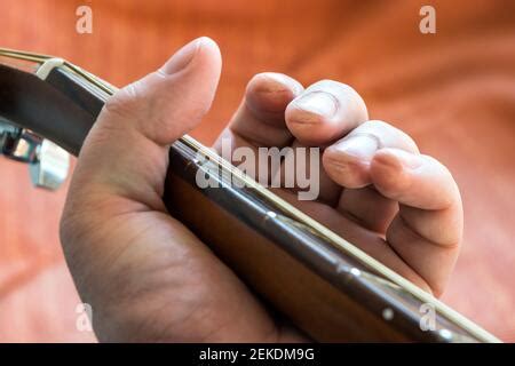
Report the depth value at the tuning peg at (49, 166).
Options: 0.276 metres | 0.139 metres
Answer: 0.276 metres
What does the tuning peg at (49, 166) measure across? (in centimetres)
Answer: 1.4 centimetres
